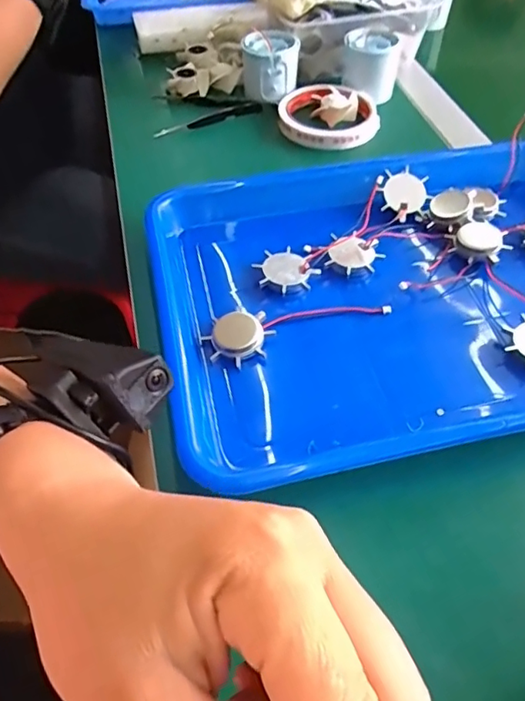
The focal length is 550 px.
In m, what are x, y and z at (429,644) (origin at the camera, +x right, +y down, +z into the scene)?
(0.075, 0.131, 0.246)

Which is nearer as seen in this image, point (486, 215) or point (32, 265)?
point (486, 215)

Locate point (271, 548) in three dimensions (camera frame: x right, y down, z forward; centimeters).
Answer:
(0.2, 4.8, 13.4)

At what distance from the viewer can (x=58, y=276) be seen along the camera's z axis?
31.86 inches

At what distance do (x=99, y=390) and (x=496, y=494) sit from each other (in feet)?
0.714

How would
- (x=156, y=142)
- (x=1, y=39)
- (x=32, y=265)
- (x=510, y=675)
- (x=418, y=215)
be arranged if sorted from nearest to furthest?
(x=510, y=675) → (x=418, y=215) → (x=156, y=142) → (x=1, y=39) → (x=32, y=265)

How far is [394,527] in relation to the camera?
0.272m

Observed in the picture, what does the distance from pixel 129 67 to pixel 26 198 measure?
10.18 inches

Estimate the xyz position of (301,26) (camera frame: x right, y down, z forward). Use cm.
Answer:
(3.7, -31.0, 52.6)

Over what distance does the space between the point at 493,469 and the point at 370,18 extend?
1.435ft

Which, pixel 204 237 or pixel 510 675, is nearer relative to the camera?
pixel 510 675

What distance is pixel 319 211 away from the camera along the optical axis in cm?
43.9

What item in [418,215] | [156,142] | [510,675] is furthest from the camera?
[156,142]

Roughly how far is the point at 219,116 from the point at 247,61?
0.066 metres

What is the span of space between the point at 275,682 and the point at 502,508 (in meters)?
0.215

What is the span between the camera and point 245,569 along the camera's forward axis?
130 mm

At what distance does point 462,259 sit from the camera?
15.47 inches

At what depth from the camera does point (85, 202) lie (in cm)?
76.8

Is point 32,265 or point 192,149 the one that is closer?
point 192,149

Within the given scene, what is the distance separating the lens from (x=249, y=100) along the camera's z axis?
1.729ft

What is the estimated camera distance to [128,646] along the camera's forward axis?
0.132m

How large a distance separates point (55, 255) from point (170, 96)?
325mm

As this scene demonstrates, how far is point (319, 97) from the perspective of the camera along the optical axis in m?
0.524
